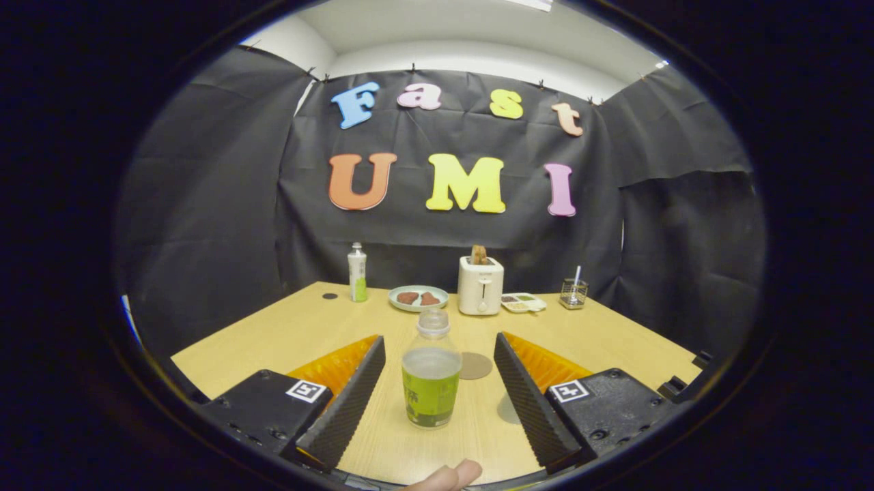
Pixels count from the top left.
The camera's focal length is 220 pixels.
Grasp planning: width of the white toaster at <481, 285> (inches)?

about 5.0 in

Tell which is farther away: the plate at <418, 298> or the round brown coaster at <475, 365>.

the plate

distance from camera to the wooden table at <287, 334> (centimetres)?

about 35.5 cm

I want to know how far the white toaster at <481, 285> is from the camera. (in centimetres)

about 61.0 cm

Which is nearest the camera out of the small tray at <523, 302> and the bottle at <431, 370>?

the bottle

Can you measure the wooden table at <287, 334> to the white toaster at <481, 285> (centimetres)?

about 52.6 cm

